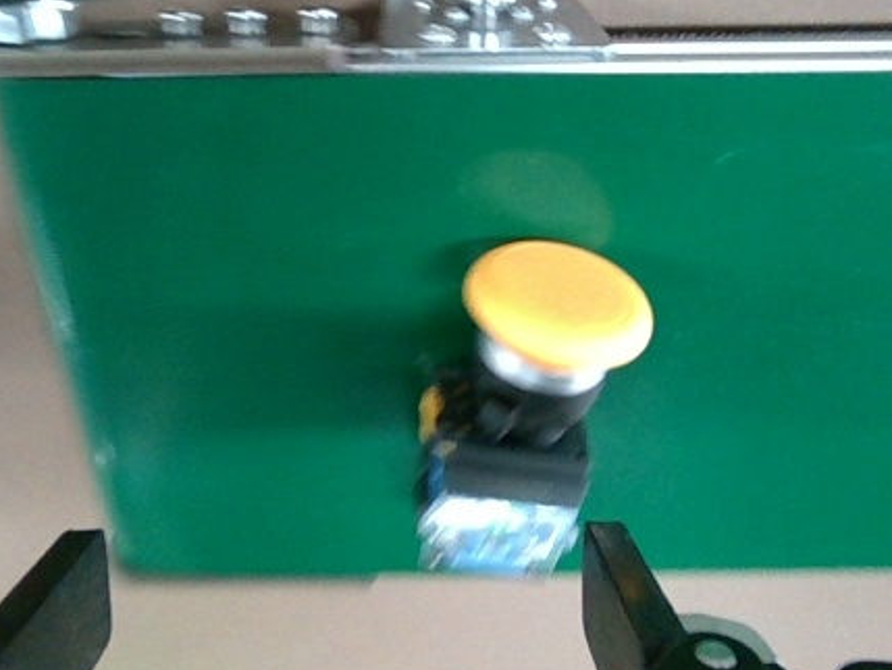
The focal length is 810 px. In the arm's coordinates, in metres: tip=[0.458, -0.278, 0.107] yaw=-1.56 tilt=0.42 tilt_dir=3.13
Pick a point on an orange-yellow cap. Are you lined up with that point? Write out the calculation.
Orange-yellow cap: pixel (549, 302)
Going straight down, the gripper lands at: (361, 399)
Offset right in the picture ≈ 0.043 m
Offset up in the picture ≈ 0.036 m
Picture right, in the arm's axes = (cos(yaw), sin(yaw)) = (cos(-1.56), sin(-1.56)) = (0.011, -1.000)
Picture up, in the arm's axes = (-sin(yaw), cos(yaw)) = (1.000, 0.011)
Move = offset right * picture right + offset up * picture up = 0.043 * (0.011, -1.000) + 0.036 * (1.000, 0.011) = (0.036, -0.043) m
Goal = tip + move = (0.458, -0.278) + (0.036, -0.043) = (0.494, -0.321) m
Distance to move = sqrt(0.036^2 + (-0.043)^2) = 0.056 m
Lined up (within 0.02 m)? 0.056 >= 0.02, so no
